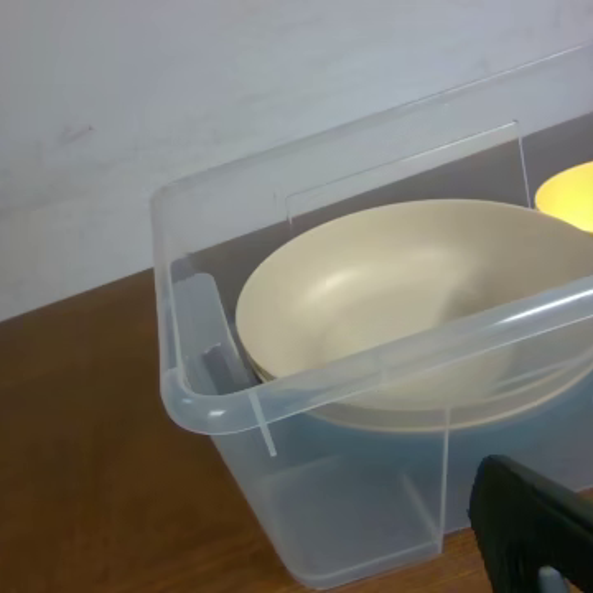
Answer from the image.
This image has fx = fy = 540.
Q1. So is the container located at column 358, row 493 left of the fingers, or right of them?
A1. Right

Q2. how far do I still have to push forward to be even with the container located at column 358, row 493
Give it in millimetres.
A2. 85 mm

